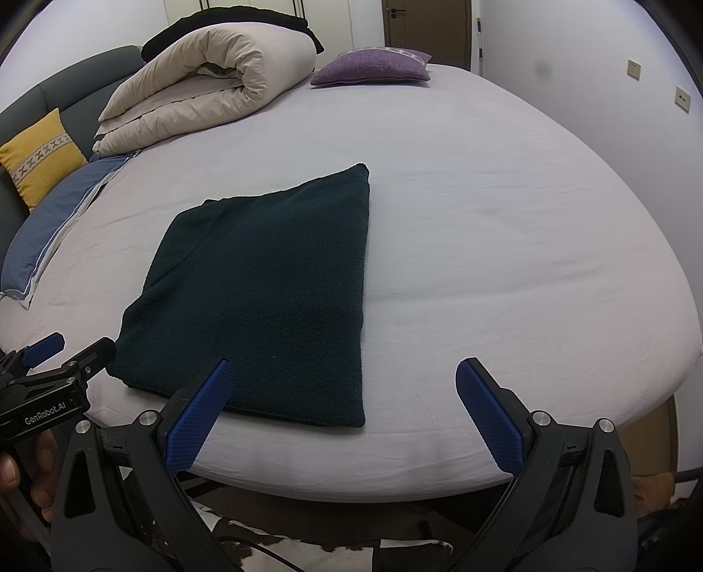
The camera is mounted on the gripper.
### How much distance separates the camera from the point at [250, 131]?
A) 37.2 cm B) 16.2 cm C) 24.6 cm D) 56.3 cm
D

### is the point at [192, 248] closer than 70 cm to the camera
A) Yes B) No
A

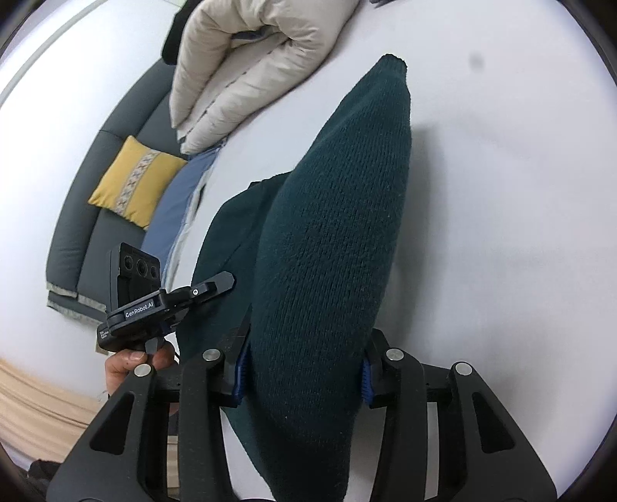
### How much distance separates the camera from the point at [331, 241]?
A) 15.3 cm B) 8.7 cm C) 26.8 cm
B

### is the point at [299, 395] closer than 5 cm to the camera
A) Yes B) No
B

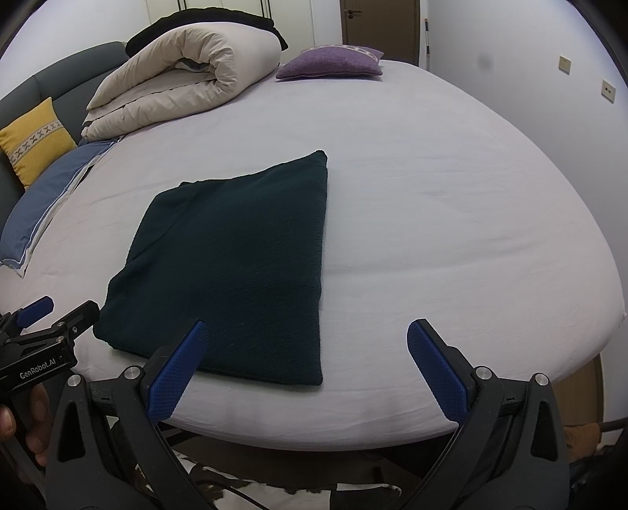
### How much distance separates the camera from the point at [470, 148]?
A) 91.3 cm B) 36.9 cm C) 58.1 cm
B

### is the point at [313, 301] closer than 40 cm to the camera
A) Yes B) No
A

